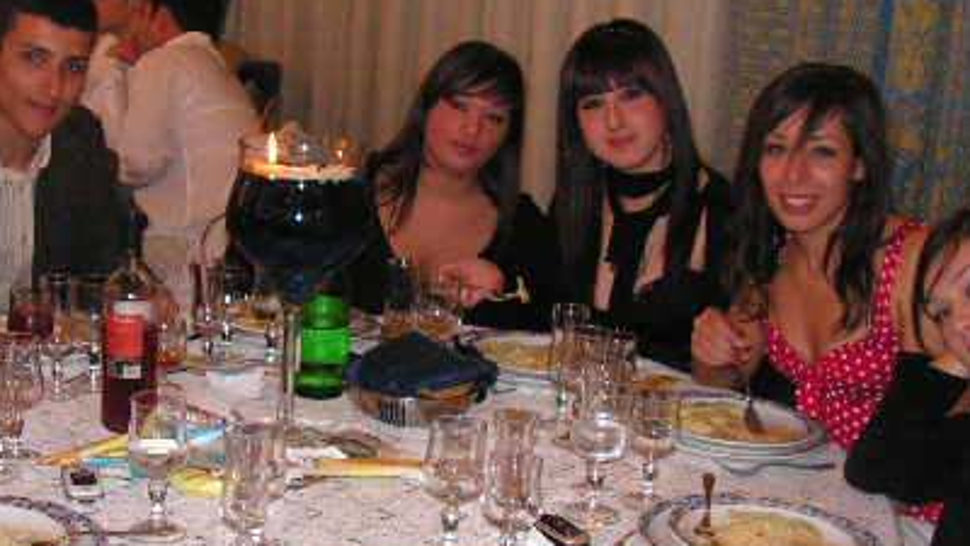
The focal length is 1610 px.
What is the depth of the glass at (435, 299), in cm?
248.0
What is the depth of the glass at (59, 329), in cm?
232.1
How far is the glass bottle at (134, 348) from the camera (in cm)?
210.3
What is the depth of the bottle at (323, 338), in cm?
236.9
